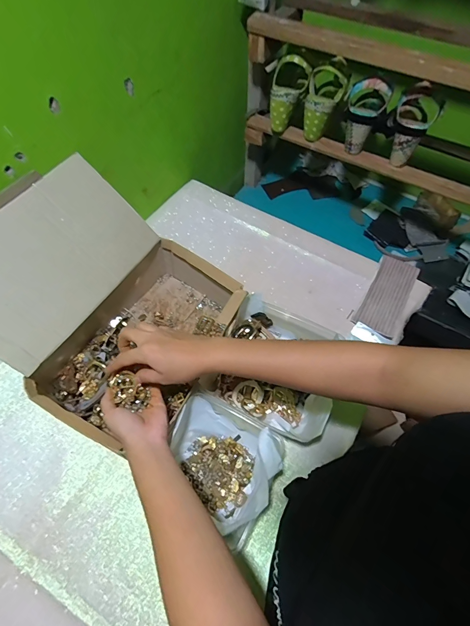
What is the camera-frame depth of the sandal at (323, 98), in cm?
72.1
